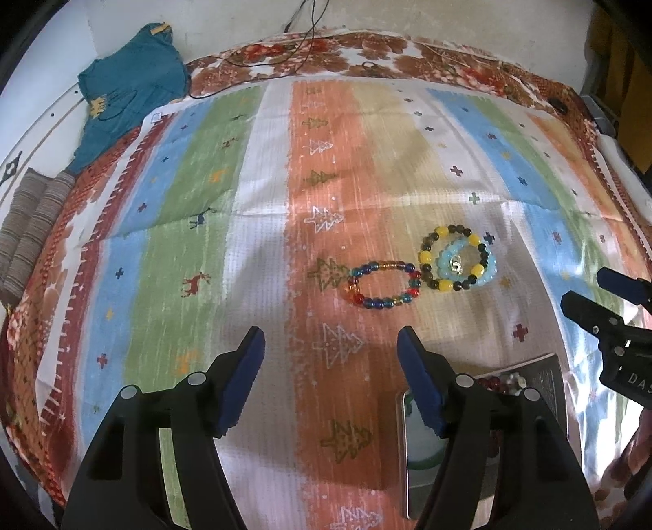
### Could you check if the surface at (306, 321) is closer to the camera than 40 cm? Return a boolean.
True

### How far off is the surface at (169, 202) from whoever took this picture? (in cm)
Around 28.8 cm.

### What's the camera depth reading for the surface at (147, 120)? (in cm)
Around 43.2 cm.

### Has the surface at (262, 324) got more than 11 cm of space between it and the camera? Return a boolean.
True

